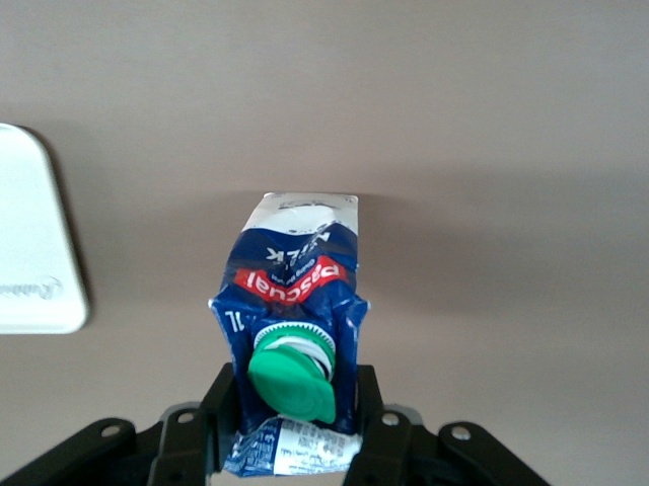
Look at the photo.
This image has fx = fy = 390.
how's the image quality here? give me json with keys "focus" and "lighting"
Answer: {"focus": "a bit soft", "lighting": "dim and uneven, with soft shadows"}
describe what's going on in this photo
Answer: a crumpled blue and white 1l carton with a green screw cap sits between the black fingers of a gripper. part of a rounded white object with faint grey lettering shows at the left edge. the background is a plain greyish beige surface with soft shadows.
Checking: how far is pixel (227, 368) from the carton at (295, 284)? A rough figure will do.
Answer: 4 centimeters
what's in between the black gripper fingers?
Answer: the bottom of a crumpled blue carton
